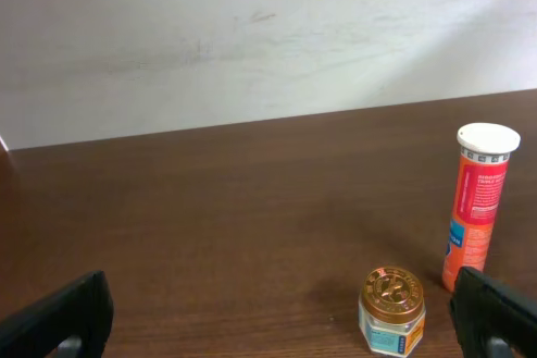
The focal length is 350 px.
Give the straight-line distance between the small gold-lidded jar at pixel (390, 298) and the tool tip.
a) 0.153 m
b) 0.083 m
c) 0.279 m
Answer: a)
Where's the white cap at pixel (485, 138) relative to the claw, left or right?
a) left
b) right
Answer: b)
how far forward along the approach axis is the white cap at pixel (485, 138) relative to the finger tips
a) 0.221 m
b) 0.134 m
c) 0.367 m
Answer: b)
